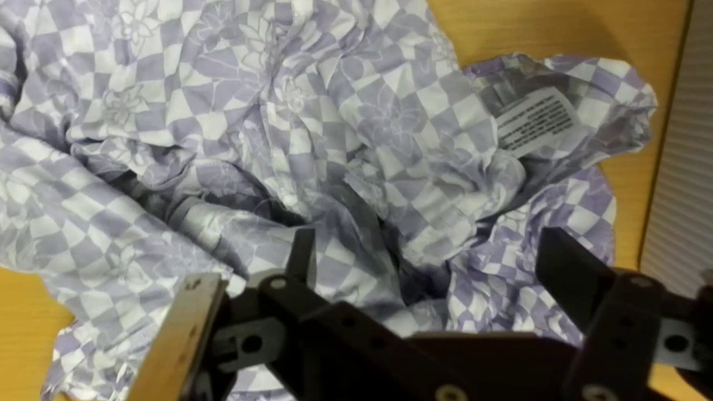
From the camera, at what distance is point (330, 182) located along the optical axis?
0.226m

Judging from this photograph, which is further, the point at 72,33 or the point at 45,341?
the point at 45,341

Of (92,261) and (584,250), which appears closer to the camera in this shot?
(584,250)

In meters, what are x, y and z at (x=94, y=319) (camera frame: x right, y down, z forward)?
(-0.134, 0.060, 0.209)

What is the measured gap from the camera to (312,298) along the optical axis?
0.106 m

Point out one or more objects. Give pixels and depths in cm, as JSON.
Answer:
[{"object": "cloth", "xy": [384, 117], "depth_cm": 19.7}]

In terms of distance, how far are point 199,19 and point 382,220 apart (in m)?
0.143

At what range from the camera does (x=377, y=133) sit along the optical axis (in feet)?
0.641

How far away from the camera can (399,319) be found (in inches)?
7.86

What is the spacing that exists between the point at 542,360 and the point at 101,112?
0.741 ft

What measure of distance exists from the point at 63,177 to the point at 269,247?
0.369ft

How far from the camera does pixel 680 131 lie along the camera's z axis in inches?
8.72

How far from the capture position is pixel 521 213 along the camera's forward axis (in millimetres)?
207

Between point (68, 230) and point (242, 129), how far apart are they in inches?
4.07

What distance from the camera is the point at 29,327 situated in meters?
0.274

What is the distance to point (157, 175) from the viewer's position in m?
0.216

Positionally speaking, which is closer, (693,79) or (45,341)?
(693,79)

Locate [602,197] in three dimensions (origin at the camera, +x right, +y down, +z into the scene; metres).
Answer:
(0.128, -0.003, 0.214)
